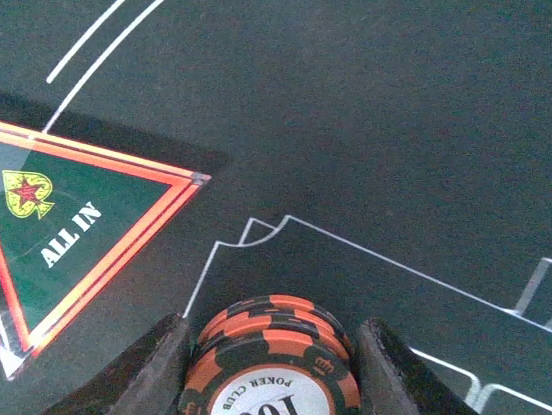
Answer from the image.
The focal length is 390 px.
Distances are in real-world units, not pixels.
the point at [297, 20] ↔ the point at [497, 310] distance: 9.6 centimetres
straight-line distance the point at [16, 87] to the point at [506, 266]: 14.0 centimetres
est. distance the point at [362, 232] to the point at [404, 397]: 5.0 centimetres
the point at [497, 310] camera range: 11.0 centimetres
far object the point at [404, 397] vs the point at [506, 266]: the point at [506, 266]
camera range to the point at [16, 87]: 9.9 centimetres
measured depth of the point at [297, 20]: 10.1 centimetres
